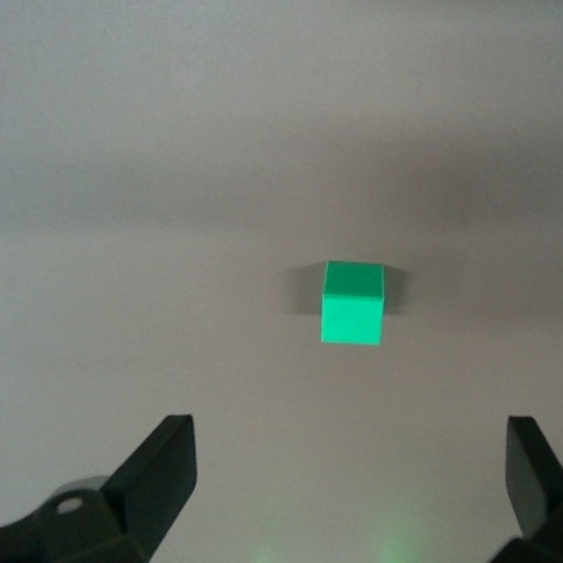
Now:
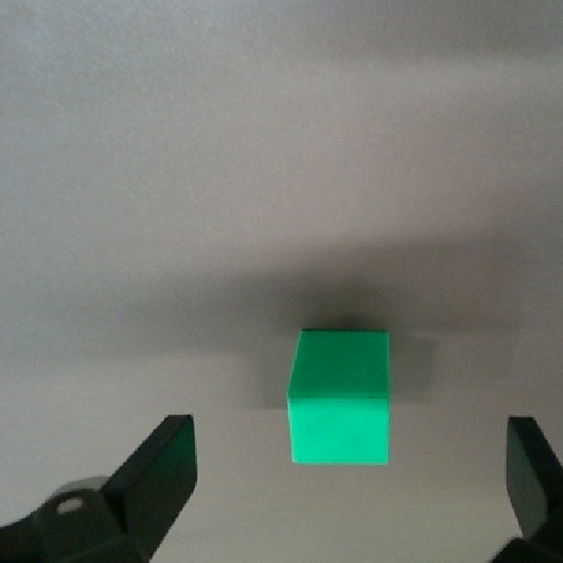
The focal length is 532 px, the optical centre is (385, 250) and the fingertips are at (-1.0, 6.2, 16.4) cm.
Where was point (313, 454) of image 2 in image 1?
[334, 335]
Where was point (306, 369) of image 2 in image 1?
[335, 283]
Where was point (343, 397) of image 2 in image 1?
[360, 299]
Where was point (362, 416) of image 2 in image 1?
[367, 308]
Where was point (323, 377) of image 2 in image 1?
[346, 288]
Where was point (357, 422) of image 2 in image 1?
[363, 314]
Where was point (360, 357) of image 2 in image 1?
[366, 278]
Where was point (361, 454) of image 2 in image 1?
[363, 337]
